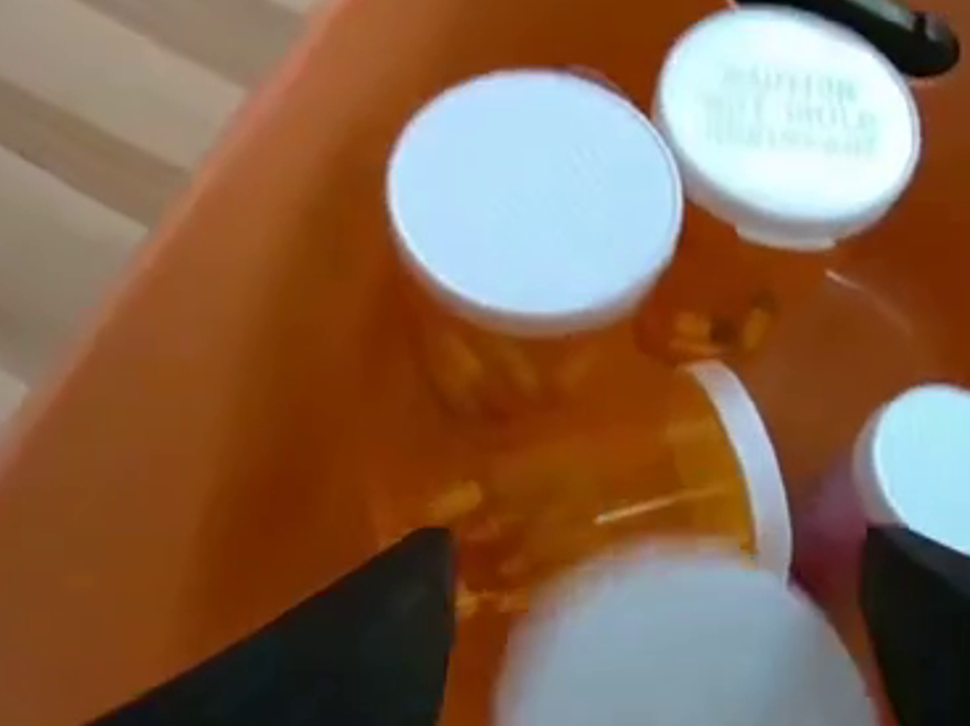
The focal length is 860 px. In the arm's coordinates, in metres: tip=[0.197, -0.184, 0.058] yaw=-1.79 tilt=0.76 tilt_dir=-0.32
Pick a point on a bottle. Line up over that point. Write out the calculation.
Bottle: pixel (931, 476)
Spot straight below the gripper: (669, 563)
Error right in the picture ≈ 0.053 m
Error up in the picture ≈ 0.023 m
Picture right, in the arm's axes = (cos(yaw), sin(yaw)) = (cos(-1.79), sin(-1.79)) = (-0.217, -0.976)
Picture up, in the arm's axes = (-sin(yaw), cos(yaw)) = (0.976, -0.217)
Move = error right * picture right + error up * picture up = 0.053 * (-0.217, -0.976) + 0.023 * (0.976, -0.217) = (0.011, -0.057) m
New position = tip + move = (0.197, -0.184) + (0.011, -0.057) = (0.208, -0.241) m
Length of the move = sqrt(0.011^2 + (-0.057)^2) = 0.058 m
Lined up already (within 0.02 m)? 0.058 >= 0.02, so no
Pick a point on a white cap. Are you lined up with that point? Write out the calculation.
White cap: pixel (532, 170)
Spot straight below the gripper: (669, 563)
Error right in the picture ≈ -0.019 m
Error up in the picture ≈ 0.054 m
Picture right, in the arm's axes = (cos(yaw), sin(yaw)) = (cos(-1.79), sin(-1.79)) = (-0.217, -0.976)
Picture up, in the arm's axes = (-sin(yaw), cos(yaw)) = (0.976, -0.217)
Move = error right * picture right + error up * picture up = -0.019 * (-0.217, -0.976) + 0.054 * (0.976, -0.217) = (0.057, 0.007) m
New position = tip + move = (0.197, -0.184) + (0.057, 0.007) = (0.254, -0.177) m
Length of the move = sqrt(0.057^2 + 0.007^2) = 0.057 m
Lined up (within 0.02 m)? 0.057 >= 0.02, so no
